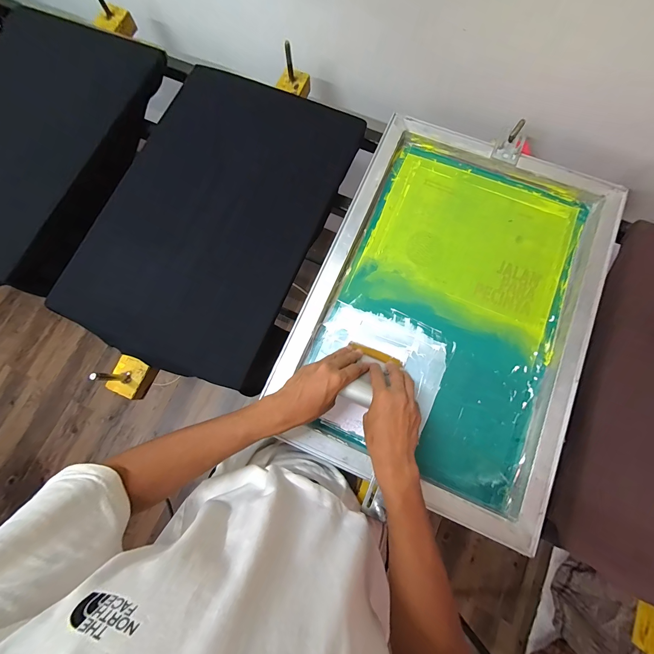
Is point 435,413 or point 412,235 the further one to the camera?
point 412,235

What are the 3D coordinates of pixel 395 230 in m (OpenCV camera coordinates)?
(0.135, -0.188, 0.583)

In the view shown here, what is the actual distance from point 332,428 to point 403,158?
55.1 cm

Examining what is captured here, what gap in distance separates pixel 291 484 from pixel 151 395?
124.4cm

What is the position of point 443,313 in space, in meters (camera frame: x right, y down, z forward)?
(0.212, -0.025, 0.544)

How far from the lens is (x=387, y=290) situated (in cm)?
55.6

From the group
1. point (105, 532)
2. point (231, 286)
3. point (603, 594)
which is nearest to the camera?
point (105, 532)

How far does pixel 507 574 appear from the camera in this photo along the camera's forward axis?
1205mm

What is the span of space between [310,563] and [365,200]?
0.554m

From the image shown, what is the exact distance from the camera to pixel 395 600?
333mm

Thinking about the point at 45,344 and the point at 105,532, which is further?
the point at 45,344

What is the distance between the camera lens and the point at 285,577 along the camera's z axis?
0.250m

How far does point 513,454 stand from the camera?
1.606 ft

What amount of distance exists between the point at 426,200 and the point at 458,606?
153.1 centimetres

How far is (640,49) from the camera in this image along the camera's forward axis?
0.494 metres

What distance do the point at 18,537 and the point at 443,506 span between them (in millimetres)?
473

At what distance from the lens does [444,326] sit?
0.537m

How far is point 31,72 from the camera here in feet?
2.633

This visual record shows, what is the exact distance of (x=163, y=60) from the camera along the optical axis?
71.3 cm

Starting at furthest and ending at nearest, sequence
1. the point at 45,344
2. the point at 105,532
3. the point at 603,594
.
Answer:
the point at 45,344 > the point at 603,594 > the point at 105,532

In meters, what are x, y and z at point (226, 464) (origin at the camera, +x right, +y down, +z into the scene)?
(-0.163, 0.224, 0.485)

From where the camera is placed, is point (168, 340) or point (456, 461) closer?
point (456, 461)

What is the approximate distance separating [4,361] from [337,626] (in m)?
1.976
